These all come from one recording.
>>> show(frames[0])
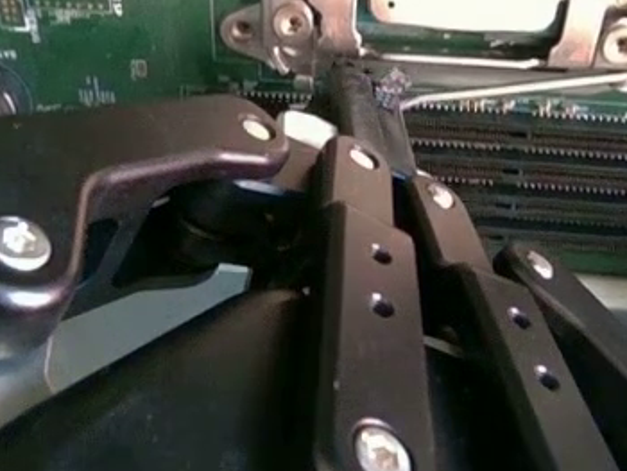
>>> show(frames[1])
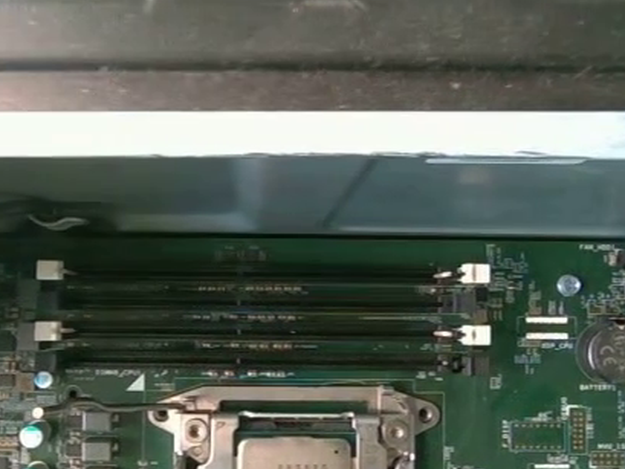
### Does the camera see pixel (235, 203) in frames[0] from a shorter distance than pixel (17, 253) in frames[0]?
no

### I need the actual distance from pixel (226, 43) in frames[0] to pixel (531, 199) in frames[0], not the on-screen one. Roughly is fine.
Around 8 cm.

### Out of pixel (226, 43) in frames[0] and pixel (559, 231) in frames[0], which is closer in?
Pixel (226, 43) in frames[0].

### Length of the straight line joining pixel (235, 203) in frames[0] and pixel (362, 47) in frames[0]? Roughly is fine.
It's about 6 cm.

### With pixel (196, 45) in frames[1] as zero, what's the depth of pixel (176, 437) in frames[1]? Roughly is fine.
By about 13 cm.

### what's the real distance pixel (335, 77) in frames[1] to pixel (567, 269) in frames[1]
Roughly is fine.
~18 cm

